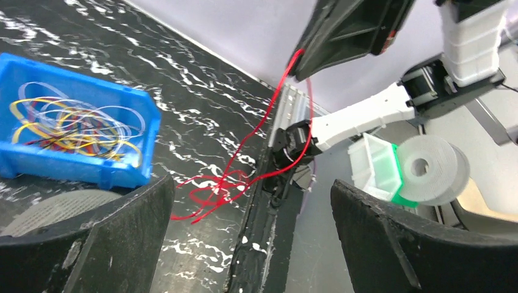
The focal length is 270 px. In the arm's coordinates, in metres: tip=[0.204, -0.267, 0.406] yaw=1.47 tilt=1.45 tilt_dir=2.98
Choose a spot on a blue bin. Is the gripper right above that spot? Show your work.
Blue bin: pixel (24, 159)
Spot straight below the gripper: (142, 267)
Offset right in the picture: about -0.197 m
Offset up in the picture: about 0.119 m
Picture right, in the arm's axes = (cos(yaw), sin(yaw)) = (cos(1.47), sin(1.47)) = (0.101, 0.995)
Picture up, in the arm's axes = (-sin(yaw), cos(yaw)) = (-0.995, 0.101)
Move = offset right * picture right + offset up * picture up = -0.197 * (0.101, 0.995) + 0.119 * (-0.995, 0.101) = (-0.138, -0.184) m
Target = tip + move = (0.204, -0.267) + (-0.138, -0.184) = (0.066, -0.451) m
Distance to move = sqrt((-0.138)^2 + (-0.184)^2) = 0.230 m
Lined up (within 0.02 m)? 0.230 >= 0.02, so no
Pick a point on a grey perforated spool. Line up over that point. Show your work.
Grey perforated spool: pixel (62, 207)
Spot straight below the gripper: (142, 267)
Offset right in the picture: about -0.132 m
Offset up in the picture: about 0.060 m
Picture right, in the arm's axes = (cos(yaw), sin(yaw)) = (cos(1.47), sin(1.47)) = (0.101, 0.995)
Picture up, in the arm's axes = (-sin(yaw), cos(yaw)) = (-0.995, 0.101)
Move = offset right * picture right + offset up * picture up = -0.132 * (0.101, 0.995) + 0.060 * (-0.995, 0.101) = (-0.073, -0.125) m
Target = tip + move = (0.204, -0.267) + (-0.073, -0.125) = (0.131, -0.392) m
Distance to move = sqrt((-0.073)^2 + (-0.125)^2) = 0.145 m
Lined up before the move (within 0.02 m)? 0.145 >= 0.02, so no
